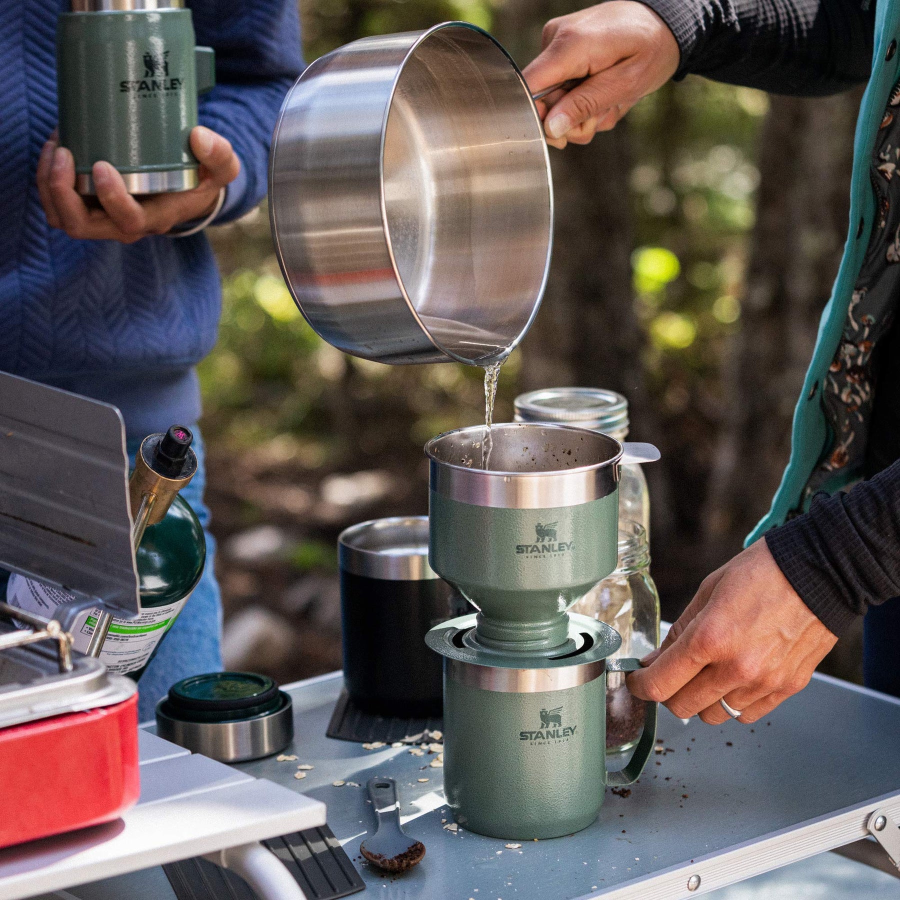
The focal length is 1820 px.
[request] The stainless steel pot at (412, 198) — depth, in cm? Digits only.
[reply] 100.6
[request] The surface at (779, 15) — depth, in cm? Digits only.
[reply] 114.5
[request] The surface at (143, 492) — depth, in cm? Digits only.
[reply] 86.9
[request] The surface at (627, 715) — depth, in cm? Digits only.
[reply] 97.7
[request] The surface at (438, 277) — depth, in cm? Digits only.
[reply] 101.1
